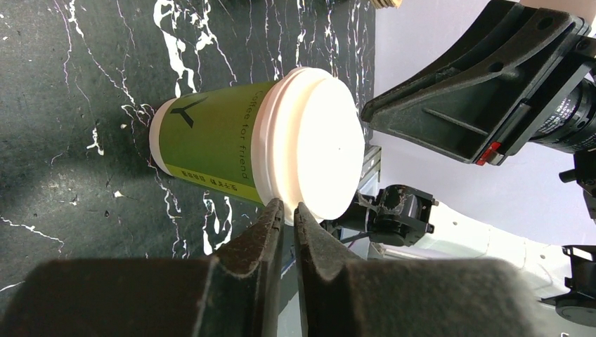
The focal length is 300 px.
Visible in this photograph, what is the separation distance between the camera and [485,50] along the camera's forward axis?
0.206 metres

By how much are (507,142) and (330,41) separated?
30.2cm

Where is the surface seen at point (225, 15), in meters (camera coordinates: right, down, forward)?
(-0.056, -0.131, 0.253)

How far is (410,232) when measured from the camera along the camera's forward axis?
1.428 feet

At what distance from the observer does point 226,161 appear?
0.536 ft

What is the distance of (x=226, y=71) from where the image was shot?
26.2 cm

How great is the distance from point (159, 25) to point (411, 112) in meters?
0.177

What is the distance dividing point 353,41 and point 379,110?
1.225 feet

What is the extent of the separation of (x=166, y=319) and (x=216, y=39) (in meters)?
0.255

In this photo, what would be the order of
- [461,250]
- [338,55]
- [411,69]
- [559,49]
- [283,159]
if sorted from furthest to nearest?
[411,69]
[338,55]
[461,250]
[559,49]
[283,159]

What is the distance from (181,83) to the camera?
223 millimetres

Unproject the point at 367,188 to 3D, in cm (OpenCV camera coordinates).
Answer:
(17.6, 4.0, 70.9)

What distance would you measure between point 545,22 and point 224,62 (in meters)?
0.223

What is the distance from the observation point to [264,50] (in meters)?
0.306

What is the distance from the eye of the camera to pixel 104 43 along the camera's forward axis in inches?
6.80

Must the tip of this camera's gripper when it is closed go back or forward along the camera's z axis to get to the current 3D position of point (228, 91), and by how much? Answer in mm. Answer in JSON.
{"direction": "forward", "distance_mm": 30}

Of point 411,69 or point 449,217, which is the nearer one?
point 449,217

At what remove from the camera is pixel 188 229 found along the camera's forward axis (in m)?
0.245

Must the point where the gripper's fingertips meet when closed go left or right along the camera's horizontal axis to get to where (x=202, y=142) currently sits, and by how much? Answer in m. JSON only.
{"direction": "left", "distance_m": 0.049}

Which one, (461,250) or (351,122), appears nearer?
(351,122)

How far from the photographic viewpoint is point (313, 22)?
388 mm

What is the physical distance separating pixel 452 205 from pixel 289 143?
2.270ft

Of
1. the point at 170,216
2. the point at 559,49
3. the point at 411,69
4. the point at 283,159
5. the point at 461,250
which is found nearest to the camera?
the point at 283,159

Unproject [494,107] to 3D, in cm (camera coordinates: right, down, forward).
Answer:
(13.5, -4.3, 20.1)

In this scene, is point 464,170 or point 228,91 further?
point 464,170

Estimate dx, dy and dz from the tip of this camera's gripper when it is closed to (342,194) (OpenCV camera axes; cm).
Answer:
(3.2, -0.4, 2.8)

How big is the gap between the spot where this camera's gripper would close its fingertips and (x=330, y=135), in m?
0.045
